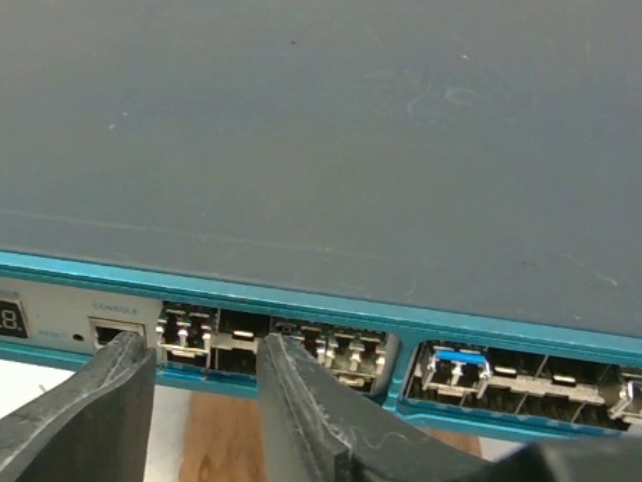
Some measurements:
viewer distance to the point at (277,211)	0.177 metres
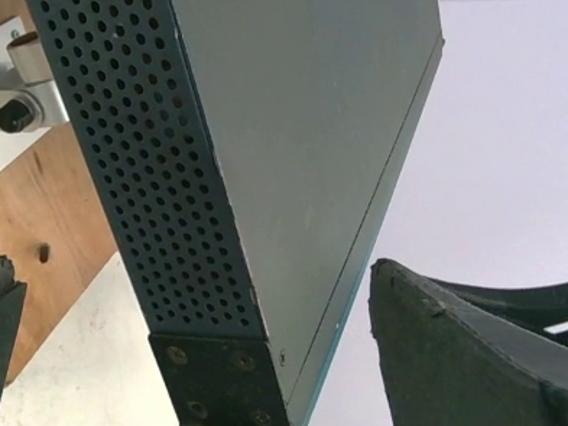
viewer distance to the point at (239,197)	0.174 metres
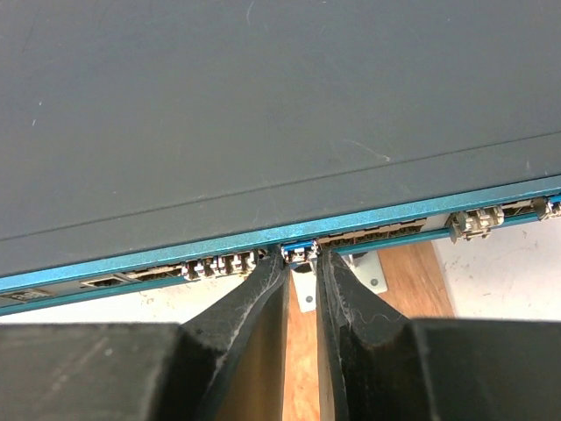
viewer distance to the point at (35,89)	0.189 metres
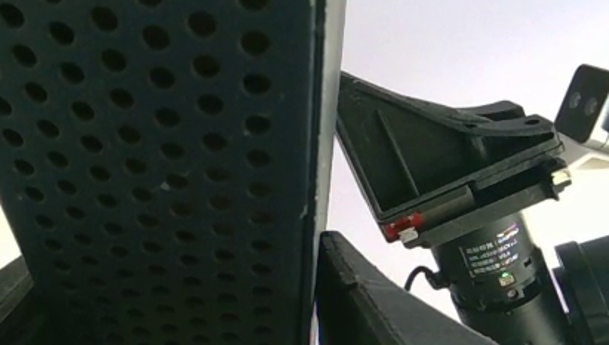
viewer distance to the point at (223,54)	0.070 metres
